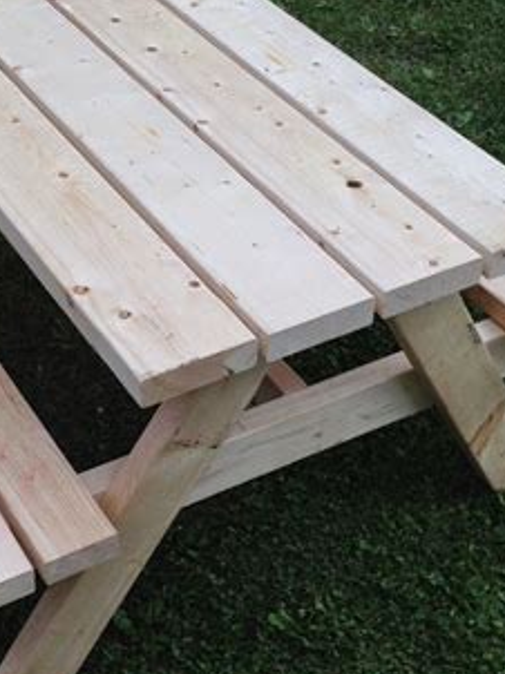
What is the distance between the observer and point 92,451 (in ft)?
9.06

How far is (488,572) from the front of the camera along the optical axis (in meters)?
2.55

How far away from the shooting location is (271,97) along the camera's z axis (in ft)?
7.98

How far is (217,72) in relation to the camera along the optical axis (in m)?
2.50

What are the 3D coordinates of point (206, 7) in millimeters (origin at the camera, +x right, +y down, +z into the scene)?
(-91, -658, 2731)

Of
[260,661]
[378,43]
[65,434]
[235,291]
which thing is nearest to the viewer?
[235,291]

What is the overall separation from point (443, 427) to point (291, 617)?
59 cm

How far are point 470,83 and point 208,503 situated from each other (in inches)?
74.2

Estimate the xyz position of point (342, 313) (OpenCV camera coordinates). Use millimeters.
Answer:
(125, -33, 1930)

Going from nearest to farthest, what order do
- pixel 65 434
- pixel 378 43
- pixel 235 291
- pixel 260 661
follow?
pixel 235 291
pixel 260 661
pixel 65 434
pixel 378 43

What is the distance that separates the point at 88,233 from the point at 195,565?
2.44 feet

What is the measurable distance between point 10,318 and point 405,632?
1170 mm

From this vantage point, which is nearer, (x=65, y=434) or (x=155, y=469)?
(x=155, y=469)

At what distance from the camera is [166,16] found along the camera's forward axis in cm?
269

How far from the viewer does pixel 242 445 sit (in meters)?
2.30

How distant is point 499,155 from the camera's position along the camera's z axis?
3.72 m

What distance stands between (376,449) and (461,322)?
0.56m

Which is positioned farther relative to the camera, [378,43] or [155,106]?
[378,43]

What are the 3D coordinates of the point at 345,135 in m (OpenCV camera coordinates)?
(0.16, -0.34, 2.33)

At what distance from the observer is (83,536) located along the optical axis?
1977 mm

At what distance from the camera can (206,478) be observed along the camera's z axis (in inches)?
90.8

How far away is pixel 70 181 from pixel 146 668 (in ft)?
2.70

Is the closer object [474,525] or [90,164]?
[90,164]
